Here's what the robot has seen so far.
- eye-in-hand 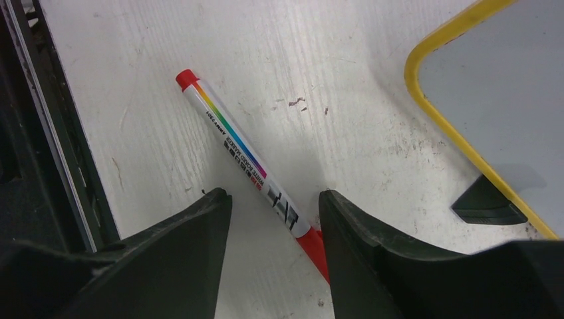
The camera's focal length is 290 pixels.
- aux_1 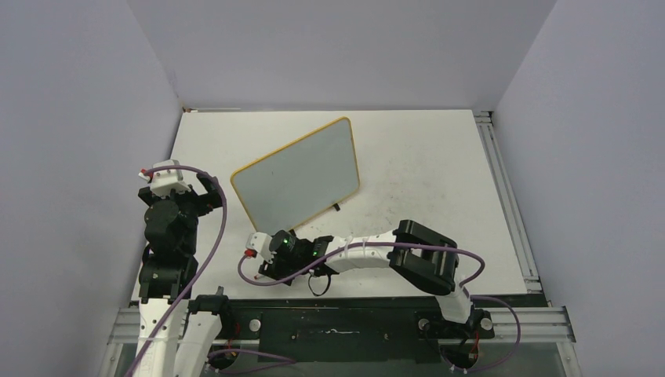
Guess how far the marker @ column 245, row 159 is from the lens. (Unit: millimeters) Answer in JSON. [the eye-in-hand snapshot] {"estimate_mm": 148}
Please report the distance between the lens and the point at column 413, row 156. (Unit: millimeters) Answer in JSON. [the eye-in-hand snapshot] {"estimate_mm": 157}
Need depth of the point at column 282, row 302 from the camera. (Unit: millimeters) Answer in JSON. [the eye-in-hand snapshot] {"estimate_mm": 162}
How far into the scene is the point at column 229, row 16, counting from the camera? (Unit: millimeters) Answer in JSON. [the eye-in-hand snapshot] {"estimate_mm": 143}
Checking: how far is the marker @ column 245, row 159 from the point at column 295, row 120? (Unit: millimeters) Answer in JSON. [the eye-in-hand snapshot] {"estimate_mm": 33}
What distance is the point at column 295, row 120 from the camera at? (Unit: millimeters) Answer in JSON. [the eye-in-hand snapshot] {"estimate_mm": 151}
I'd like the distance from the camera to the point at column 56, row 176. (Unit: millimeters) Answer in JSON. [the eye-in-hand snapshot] {"estimate_mm": 146}
